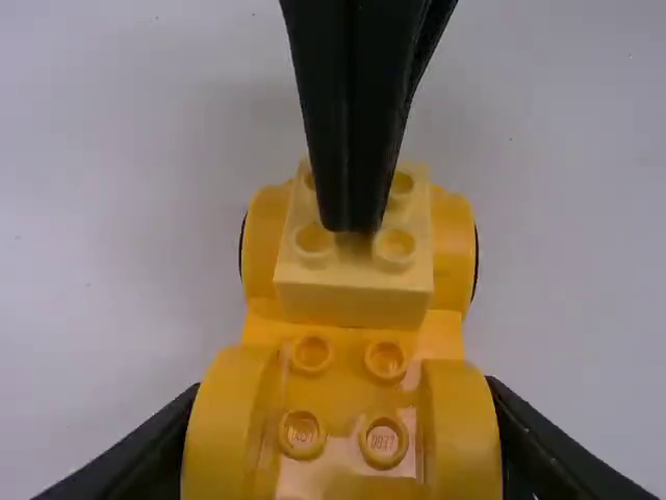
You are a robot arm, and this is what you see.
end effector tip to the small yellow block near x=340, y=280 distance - 1.3 in
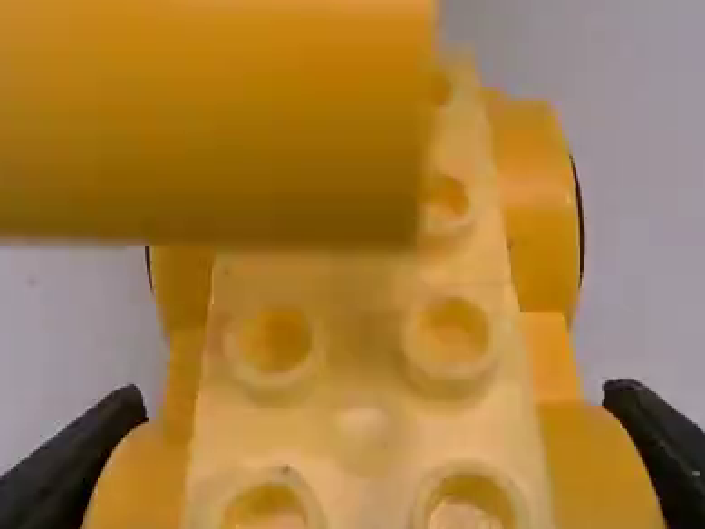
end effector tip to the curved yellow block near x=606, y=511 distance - 1.4 in
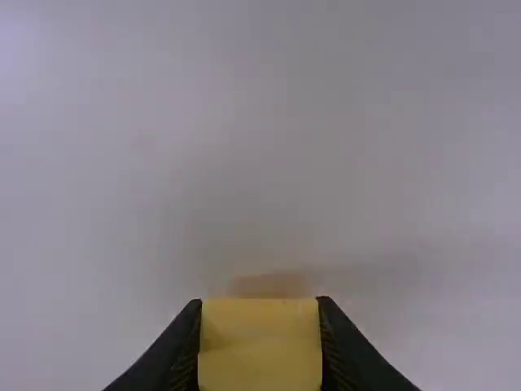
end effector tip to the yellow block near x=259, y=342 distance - 0.5 in
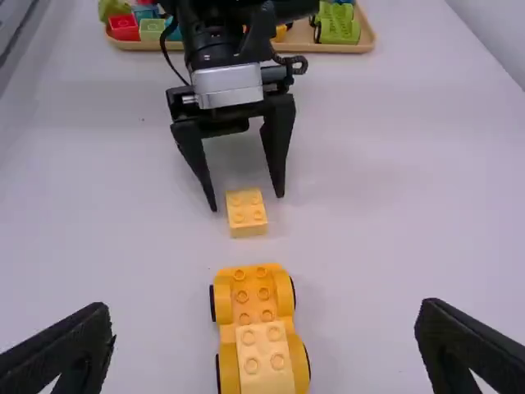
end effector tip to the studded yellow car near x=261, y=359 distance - 4.6 in
